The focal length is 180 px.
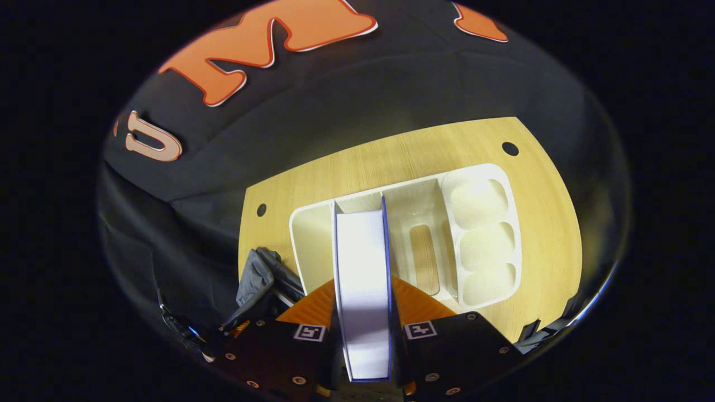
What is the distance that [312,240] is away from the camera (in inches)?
13.20

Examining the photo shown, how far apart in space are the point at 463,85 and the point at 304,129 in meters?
0.398

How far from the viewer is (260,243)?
0.547 meters

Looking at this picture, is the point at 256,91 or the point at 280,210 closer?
the point at 256,91

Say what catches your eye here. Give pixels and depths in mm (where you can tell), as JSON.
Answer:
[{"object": "table", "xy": [558, 223]}, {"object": "book", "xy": [363, 268], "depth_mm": 112}, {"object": "schoolbag", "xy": [257, 279], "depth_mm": 426}, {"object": "bookshelf", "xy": [515, 247]}]

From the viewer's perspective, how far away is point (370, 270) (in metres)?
0.111

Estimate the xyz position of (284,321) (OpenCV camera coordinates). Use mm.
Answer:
(-39, 69, 69)

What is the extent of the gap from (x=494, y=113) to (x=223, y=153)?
80.4 cm

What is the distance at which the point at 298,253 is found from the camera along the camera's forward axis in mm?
289

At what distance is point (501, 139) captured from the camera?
13.66 inches

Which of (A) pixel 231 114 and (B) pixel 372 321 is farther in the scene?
(A) pixel 231 114

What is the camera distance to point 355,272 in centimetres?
11.2

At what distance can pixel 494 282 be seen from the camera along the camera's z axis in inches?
6.74

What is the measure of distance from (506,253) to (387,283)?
0.192 metres

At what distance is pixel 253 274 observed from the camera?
43.9 centimetres

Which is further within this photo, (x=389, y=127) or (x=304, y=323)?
(x=389, y=127)

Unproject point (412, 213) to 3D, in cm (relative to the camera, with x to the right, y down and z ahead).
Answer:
(10.5, 1.8, 33.5)

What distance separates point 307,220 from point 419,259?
0.242 metres
